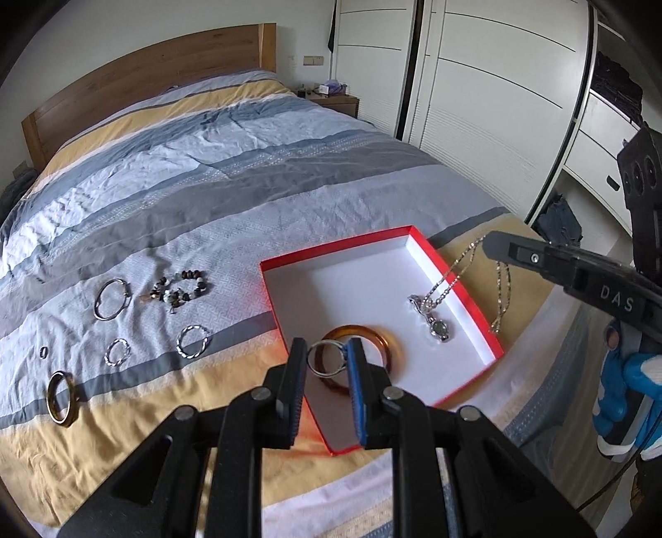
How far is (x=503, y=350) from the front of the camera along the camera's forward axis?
217mm

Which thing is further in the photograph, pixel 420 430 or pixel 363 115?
pixel 363 115

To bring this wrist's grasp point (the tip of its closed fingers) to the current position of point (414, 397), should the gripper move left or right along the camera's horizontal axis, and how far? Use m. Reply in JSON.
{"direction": "right", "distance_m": 0.029}

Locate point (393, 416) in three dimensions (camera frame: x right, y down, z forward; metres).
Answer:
(0.021, 0.044, 0.072)

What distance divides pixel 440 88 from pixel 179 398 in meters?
1.526

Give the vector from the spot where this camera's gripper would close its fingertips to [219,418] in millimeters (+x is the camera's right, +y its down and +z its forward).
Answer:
(-35, 11, -61)

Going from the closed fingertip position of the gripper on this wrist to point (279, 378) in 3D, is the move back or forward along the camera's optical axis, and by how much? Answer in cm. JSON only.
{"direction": "back", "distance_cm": 3.9}

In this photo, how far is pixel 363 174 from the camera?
469mm

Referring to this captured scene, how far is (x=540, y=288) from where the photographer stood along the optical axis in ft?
1.022

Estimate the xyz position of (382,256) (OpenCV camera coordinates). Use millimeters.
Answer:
(73, -30, 335)

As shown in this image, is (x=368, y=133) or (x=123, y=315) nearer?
(x=123, y=315)

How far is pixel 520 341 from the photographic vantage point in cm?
25.4

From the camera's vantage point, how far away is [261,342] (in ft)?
0.822

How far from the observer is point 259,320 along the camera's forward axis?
26.6cm

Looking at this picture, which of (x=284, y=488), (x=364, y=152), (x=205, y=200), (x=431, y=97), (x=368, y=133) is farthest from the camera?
(x=431, y=97)

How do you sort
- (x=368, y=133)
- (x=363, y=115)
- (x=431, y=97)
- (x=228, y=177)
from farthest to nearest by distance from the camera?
1. (x=363, y=115)
2. (x=431, y=97)
3. (x=368, y=133)
4. (x=228, y=177)

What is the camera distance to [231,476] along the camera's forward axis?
4.4 cm

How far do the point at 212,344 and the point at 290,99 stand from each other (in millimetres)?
1147

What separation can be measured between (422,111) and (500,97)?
19.70 inches

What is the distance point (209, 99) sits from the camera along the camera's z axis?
95.1cm

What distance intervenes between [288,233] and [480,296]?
0.916 ft

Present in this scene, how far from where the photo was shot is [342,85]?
146.7cm

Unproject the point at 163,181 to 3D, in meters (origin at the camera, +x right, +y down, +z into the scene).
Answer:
(-0.378, -0.223, 0.463)

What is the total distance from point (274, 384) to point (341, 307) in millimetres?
201

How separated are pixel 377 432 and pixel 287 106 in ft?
3.644

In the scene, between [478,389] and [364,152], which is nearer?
[478,389]

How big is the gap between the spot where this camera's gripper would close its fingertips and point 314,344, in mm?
125
